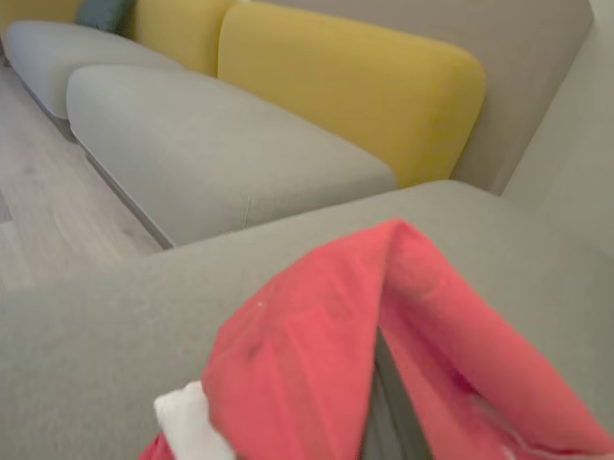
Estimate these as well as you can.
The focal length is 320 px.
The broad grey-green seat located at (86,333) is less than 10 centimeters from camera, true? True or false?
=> False
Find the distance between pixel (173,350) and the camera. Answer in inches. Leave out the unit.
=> 10.8
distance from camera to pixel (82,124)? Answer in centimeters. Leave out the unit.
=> 116.4
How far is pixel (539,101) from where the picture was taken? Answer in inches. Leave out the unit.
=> 35.9
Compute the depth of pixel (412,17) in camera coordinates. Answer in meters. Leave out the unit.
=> 1.118
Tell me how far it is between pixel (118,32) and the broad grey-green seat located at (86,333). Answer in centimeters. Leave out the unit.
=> 241.5
